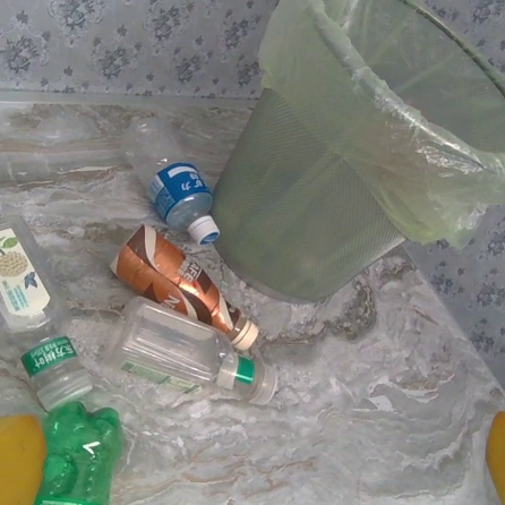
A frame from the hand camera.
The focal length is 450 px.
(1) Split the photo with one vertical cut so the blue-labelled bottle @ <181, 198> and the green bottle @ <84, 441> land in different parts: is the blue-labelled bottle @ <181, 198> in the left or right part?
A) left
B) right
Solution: B)
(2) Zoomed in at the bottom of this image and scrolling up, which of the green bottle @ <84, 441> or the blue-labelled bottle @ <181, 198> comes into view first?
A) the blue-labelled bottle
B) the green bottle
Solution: B)
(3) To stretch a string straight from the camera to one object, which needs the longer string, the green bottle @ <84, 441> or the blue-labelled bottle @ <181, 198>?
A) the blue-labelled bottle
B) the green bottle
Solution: A)
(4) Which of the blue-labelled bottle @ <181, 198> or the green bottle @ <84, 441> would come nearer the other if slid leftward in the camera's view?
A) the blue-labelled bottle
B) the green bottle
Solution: A)
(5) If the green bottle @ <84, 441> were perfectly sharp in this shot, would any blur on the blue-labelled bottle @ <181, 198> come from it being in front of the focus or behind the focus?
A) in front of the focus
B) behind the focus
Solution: B)
